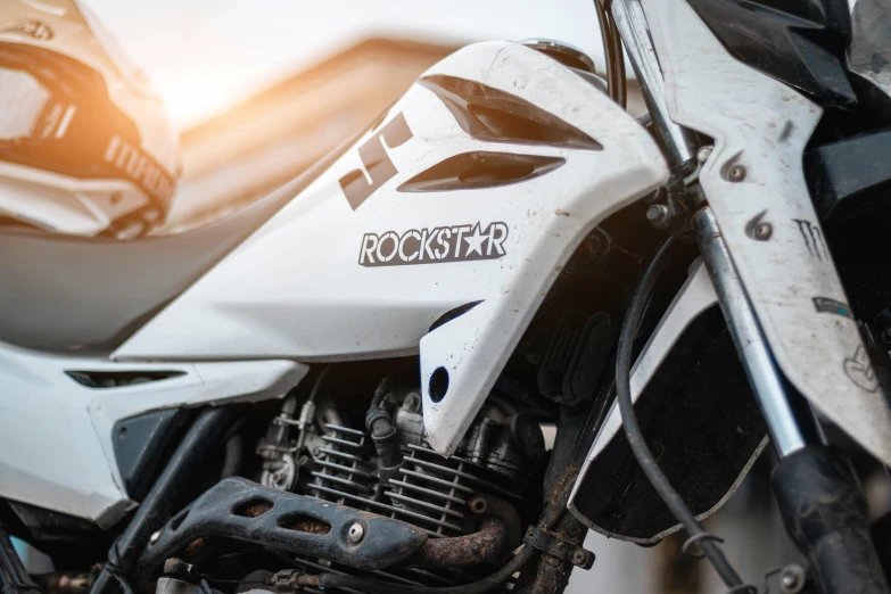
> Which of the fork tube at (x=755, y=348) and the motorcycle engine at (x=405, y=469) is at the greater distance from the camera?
motorcycle engine
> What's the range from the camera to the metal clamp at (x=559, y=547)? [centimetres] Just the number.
120
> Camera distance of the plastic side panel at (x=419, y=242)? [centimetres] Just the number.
127
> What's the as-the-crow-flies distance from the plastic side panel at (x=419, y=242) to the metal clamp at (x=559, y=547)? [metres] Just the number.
0.35
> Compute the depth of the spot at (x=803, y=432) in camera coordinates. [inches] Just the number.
38
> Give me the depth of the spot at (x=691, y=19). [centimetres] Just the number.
116
